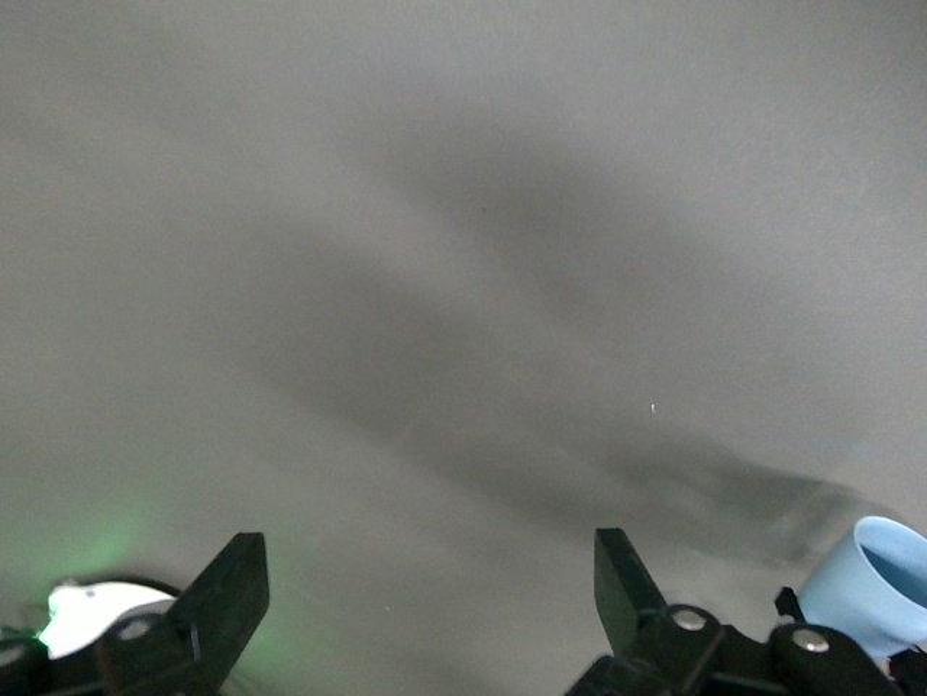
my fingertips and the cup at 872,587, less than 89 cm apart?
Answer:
Yes
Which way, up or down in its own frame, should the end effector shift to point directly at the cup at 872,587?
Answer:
Down
